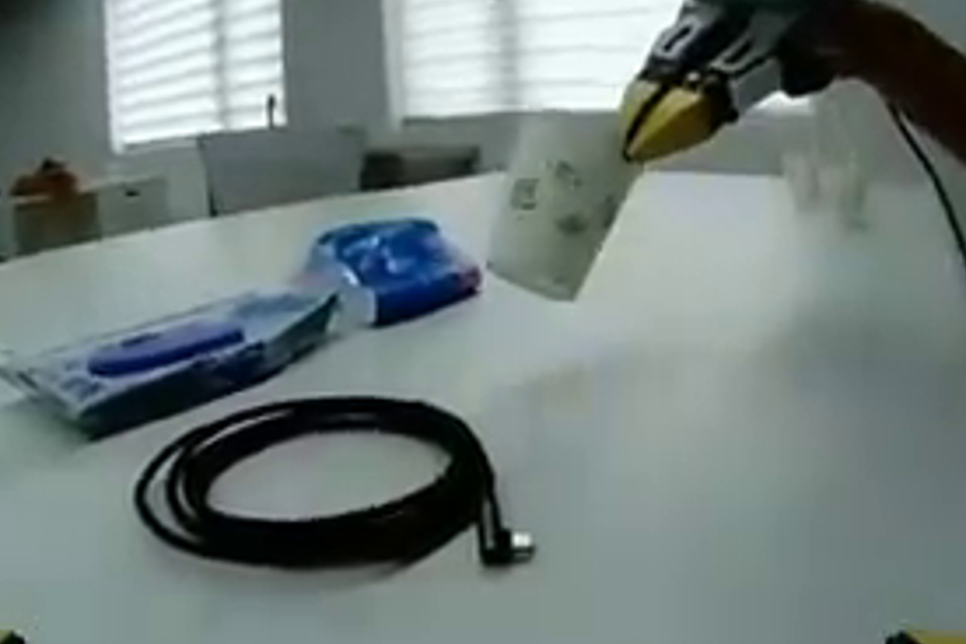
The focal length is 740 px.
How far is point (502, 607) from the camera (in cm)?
20.6
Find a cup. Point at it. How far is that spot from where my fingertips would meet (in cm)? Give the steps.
Where the fingertips would meet: pixel (462, 587), depth ≈ 12.4 cm
Cup: pixel (568, 166), depth ≈ 36.2 cm
Forward = object depth - fingertip depth = 36.2 - 12.4 = 23.8 cm
Right of the fingertips ≈ 4.8 cm
Down from the fingertips ≈ -11.8 cm
Distance = √(forward² + right² + down²) = √(23.8² + 4.8² + (-11.8)²) = 27.0 cm
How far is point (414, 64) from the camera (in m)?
2.97
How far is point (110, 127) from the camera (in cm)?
431.4
